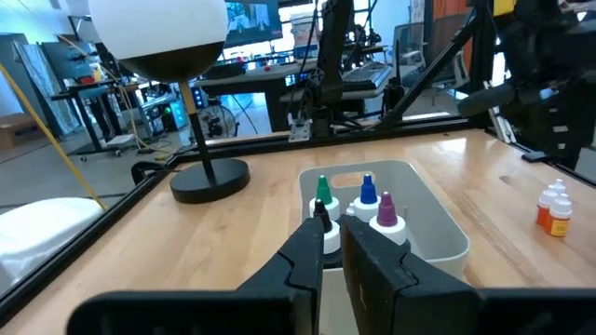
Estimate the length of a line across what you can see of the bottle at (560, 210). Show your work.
Actual span: about 5.0 cm
Opposite edges: (553, 236), (566, 193)
Apparent span = sqrt((566 - 553)^2 + (236 - 193)^2) = 45 px
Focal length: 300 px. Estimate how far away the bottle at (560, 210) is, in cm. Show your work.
Distance from the camera = focal length * actual span / apparent span = 300 * 5.0 / 45 = 33.3 cm
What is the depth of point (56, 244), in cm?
101.7
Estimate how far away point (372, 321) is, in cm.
7.4
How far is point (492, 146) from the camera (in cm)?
60.8
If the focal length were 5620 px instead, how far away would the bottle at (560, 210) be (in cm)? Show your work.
Distance from the camera = focal length * actual span / apparent span = 5620 * 5.0 / 45 = 624.4 cm
